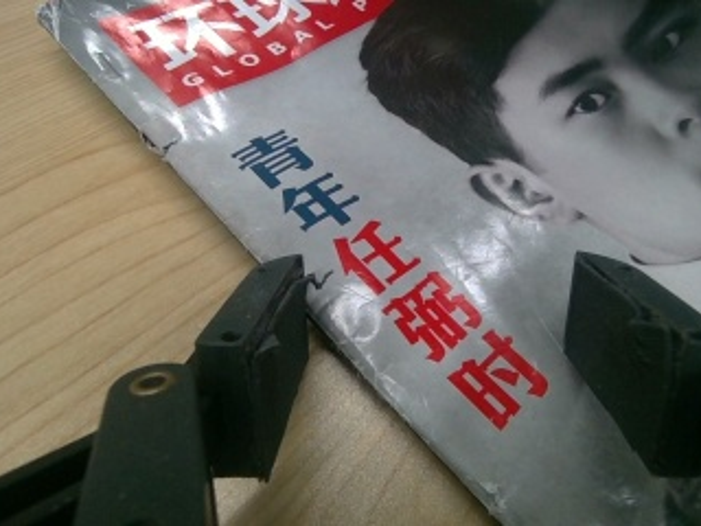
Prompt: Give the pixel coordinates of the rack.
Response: I can't answer that: there isn't a rack in the photo.

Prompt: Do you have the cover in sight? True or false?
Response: True

